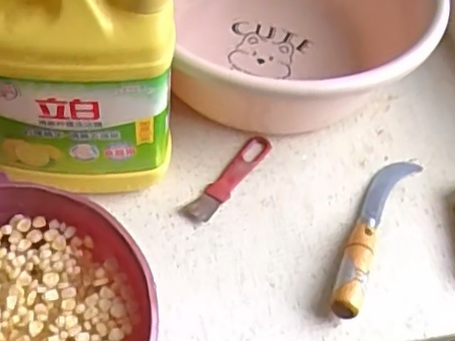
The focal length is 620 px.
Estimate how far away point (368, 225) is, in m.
0.508
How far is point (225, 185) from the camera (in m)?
0.551
